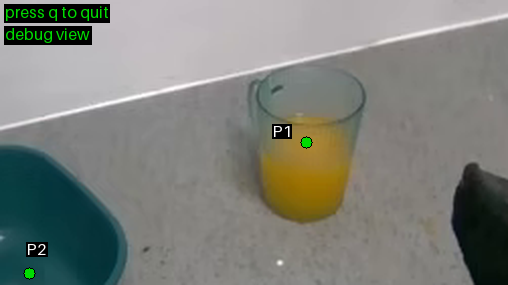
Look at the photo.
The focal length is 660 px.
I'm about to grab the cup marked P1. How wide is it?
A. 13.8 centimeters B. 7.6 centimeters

B

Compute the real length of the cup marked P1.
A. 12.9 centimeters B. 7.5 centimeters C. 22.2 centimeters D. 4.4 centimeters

A

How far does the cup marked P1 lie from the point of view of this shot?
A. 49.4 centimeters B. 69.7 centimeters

A

